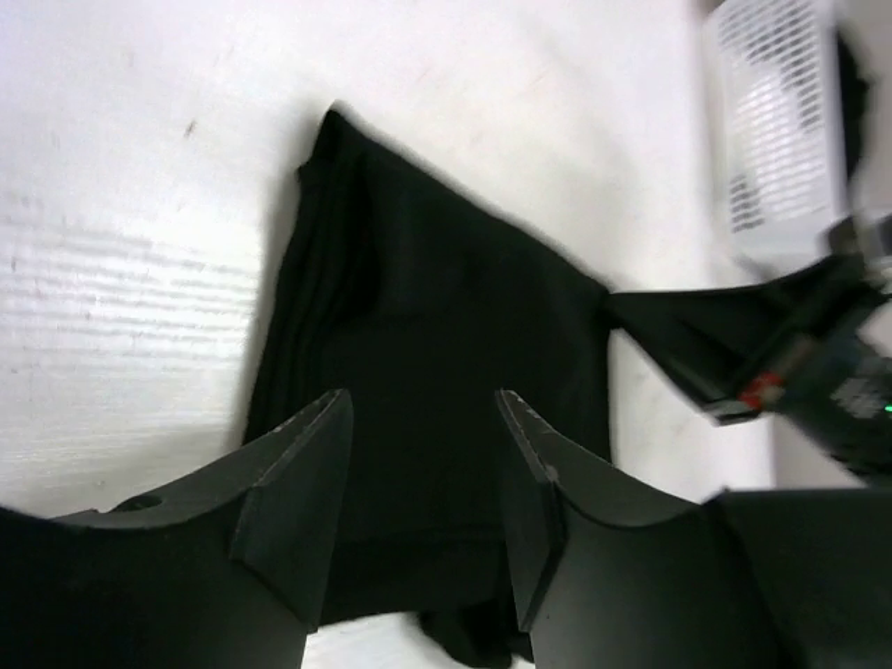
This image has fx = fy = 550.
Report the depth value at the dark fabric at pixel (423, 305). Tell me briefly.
Approximately 8.4 in.
